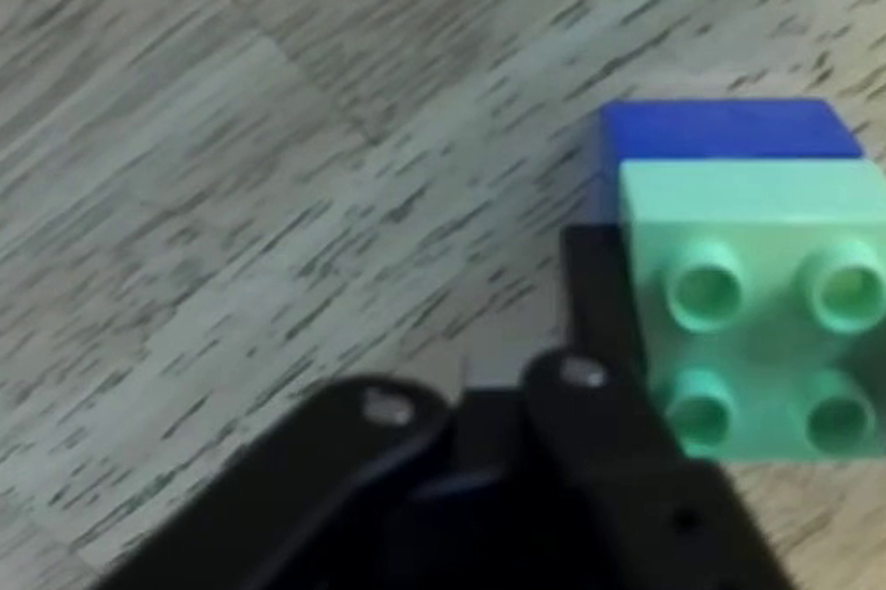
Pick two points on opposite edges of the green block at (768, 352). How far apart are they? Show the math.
True span ~ 3.5 cm
Endpoints: (767, 162), (769, 459)
Span in the image = sqrt((769 - 767)**2 + (459 - 162)**2) = 297 px
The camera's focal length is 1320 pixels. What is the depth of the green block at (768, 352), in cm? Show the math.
Depth = focal length * true span / span in the image = 1320 * 3.5 / 297 = 15.6 cm
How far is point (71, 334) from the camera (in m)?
0.19
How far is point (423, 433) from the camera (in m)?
0.12
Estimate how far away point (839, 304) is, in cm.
14.9
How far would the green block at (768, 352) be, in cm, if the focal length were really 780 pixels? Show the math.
Depth = focal length * true span / span in the image = 780 * 3.5 / 297 = 9.2 cm
